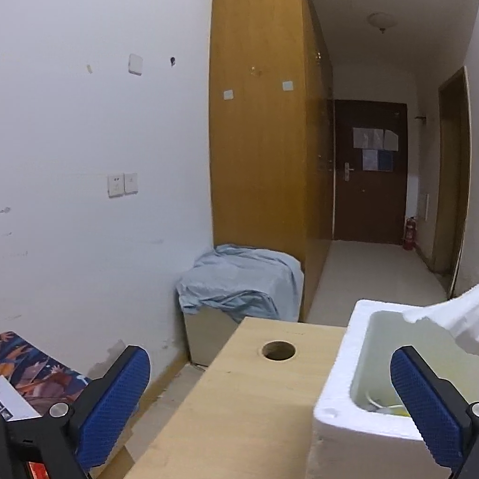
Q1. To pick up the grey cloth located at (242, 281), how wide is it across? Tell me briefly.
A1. The grey cloth located at (242, 281) is roughly 66.9 centimeters across.

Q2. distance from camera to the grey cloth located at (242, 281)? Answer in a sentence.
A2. From the viewpoint of this photo, the grey cloth located at (242, 281) is 141.0 centimeters away.

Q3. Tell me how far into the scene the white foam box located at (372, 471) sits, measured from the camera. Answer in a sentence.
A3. Seen from the camera, the white foam box located at (372, 471) lies at a depth of 15.0 centimeters.

